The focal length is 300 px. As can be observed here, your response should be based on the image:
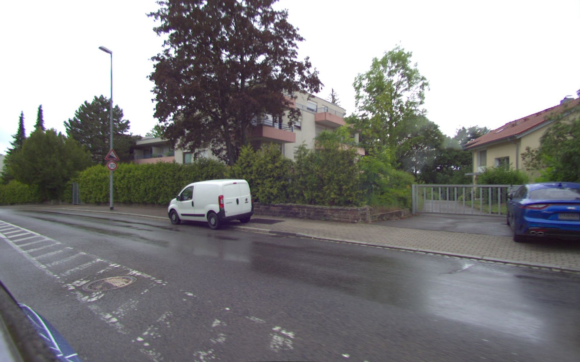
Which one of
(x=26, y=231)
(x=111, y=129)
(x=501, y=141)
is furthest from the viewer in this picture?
(x=111, y=129)

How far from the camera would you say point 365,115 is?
1957 centimetres

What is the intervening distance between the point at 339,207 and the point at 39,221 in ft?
45.7

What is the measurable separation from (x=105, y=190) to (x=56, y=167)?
30.2ft

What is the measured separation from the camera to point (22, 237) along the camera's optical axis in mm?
8917

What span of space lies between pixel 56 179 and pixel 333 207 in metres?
30.9

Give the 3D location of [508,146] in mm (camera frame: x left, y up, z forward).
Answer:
(-17522, 2589, 23651)

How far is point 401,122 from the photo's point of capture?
19.9 m

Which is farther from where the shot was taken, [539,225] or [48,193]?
[48,193]

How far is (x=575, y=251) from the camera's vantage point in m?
6.11

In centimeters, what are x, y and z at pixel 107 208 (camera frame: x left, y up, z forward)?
(1329, -209, 2250)

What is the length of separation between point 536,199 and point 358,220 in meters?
5.12

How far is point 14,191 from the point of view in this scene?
4007 cm

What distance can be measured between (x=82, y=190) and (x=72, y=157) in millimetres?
5953

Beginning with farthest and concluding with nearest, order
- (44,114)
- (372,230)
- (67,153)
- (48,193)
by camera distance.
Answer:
(44,114) → (48,193) → (67,153) → (372,230)

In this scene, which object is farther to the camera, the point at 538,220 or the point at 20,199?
the point at 20,199

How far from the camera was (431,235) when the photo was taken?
27.2ft

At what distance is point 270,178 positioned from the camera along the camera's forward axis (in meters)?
13.3

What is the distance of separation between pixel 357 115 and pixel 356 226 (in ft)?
35.9

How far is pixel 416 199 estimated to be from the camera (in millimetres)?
12941

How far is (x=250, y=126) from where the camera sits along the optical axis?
70.8ft

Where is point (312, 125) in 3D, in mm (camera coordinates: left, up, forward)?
(-2761, 5424, 30903)

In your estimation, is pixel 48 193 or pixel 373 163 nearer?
pixel 373 163
